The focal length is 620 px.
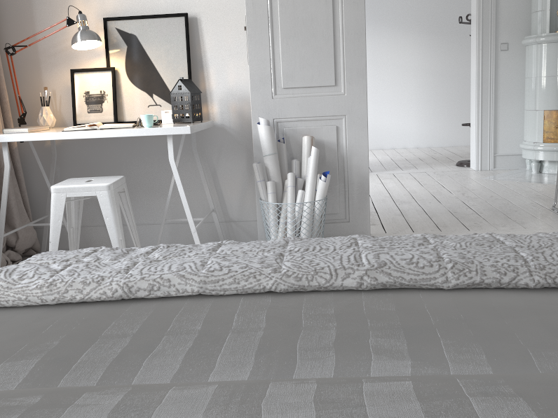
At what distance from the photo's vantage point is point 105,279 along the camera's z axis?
1.15 metres

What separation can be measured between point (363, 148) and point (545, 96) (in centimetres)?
320

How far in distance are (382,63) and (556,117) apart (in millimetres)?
3676

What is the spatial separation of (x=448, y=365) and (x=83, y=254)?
83 cm

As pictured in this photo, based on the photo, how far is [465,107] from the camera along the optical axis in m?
9.21

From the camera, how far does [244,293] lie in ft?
3.64

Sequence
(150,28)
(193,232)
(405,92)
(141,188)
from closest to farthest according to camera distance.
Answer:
(193,232) → (150,28) → (141,188) → (405,92)

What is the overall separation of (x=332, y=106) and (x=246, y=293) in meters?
2.57

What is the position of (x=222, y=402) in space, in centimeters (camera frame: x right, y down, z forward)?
(-6, 20, 63)

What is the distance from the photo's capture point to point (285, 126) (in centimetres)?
355

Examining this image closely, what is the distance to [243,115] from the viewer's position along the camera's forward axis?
3.67 meters

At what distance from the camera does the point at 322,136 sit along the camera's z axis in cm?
357

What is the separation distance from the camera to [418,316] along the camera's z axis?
0.97 metres

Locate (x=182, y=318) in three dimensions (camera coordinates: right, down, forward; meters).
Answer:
(-0.16, 0.18, 1.03)

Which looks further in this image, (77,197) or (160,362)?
(77,197)

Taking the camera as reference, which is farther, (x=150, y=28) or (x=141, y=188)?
(x=141, y=188)

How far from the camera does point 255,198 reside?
3.76m

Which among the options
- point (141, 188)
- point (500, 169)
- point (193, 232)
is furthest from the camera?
point (500, 169)

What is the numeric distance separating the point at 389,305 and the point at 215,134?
2.81 metres

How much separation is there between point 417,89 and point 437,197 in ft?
14.6

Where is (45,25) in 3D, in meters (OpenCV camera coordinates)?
(-1.37, -1.08, 3.66)

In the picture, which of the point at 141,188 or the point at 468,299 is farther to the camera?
the point at 141,188

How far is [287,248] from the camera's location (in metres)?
1.24
